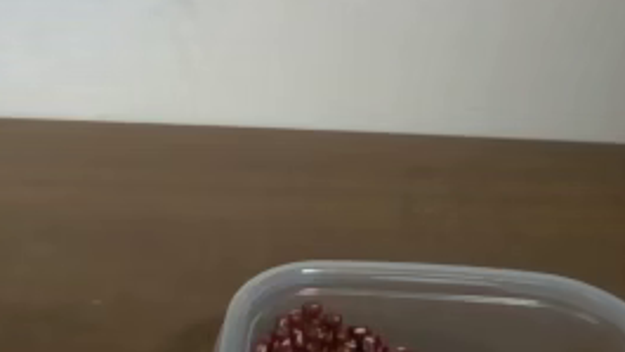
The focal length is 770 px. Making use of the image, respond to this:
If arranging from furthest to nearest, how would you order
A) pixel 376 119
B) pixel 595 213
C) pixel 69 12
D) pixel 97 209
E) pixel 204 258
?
pixel 376 119 → pixel 69 12 → pixel 595 213 → pixel 97 209 → pixel 204 258

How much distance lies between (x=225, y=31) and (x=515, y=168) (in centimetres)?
24.3

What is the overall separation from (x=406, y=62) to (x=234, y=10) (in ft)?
0.457

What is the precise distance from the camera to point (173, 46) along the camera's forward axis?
60.1 centimetres

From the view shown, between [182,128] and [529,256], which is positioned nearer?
[529,256]

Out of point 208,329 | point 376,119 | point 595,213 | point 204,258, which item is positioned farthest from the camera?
point 376,119

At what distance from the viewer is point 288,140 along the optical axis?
0.614m

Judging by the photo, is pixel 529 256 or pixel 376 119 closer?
pixel 529 256

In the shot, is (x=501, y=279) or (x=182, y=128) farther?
(x=182, y=128)

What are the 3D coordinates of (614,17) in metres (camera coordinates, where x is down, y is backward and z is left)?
(-0.116, -0.600, -0.221)

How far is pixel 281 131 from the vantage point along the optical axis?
0.628m

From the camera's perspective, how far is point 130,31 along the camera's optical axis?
595mm

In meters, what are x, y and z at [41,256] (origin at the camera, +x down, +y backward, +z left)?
(0.048, -0.443, 0.163)

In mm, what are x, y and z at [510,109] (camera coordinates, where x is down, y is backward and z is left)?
(-52, -631, -155)

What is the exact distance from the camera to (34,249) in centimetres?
44.8

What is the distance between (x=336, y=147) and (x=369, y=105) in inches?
1.91

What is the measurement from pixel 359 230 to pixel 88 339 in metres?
0.190

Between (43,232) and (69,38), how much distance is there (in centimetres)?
19.6

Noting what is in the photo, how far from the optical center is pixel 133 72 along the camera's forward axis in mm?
609

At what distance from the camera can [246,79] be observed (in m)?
0.615

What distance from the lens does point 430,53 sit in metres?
0.609

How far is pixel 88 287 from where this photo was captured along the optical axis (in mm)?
419

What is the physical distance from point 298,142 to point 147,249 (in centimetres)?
19.0
